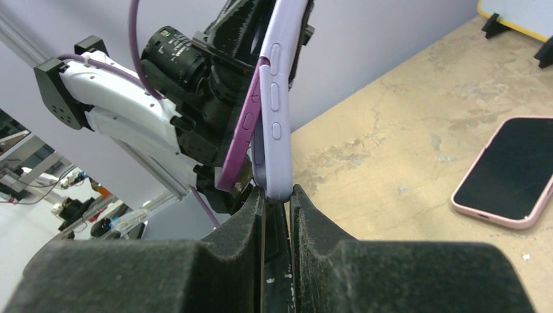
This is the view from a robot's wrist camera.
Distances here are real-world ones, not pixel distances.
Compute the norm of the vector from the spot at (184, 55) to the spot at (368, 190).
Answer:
0.301 meters
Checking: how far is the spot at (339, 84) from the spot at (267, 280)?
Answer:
0.474 meters
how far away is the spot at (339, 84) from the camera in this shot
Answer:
0.675 meters
